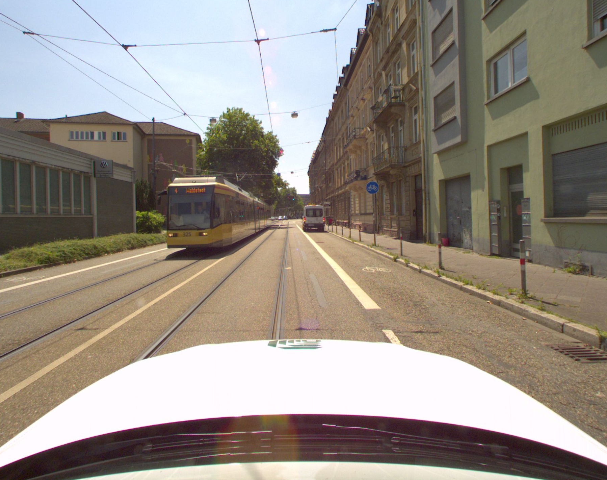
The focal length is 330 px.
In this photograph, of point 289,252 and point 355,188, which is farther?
point 355,188

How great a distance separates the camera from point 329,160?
4696 cm

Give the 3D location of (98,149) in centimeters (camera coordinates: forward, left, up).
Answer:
(4034, 2652, 1147)

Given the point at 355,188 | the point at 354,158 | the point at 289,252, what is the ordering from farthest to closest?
the point at 354,158 → the point at 355,188 → the point at 289,252

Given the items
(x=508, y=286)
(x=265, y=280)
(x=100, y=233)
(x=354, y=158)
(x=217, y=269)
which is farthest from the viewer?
(x=354, y=158)

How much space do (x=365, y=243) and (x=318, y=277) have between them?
947 cm

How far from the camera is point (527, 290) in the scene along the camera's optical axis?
627cm

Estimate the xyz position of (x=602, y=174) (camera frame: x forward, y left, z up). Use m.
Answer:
(7.18, -6.37, 1.39)

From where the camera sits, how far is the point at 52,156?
18013 millimetres

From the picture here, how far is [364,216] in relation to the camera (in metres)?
28.4

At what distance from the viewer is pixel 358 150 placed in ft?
93.1

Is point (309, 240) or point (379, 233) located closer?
point (309, 240)

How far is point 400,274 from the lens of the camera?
28.7 feet

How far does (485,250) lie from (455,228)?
256cm

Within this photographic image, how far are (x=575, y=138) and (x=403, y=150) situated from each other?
35.3 ft

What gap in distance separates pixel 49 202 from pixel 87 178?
4.16 metres

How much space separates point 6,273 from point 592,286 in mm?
14285

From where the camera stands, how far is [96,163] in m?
21.6

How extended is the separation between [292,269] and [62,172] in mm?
17948

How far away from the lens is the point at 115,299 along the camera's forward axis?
6.37m

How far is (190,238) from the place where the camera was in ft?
42.8

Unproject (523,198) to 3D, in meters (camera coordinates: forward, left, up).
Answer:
(9.29, -6.07, 1.15)

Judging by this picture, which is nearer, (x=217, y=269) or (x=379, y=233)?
(x=217, y=269)
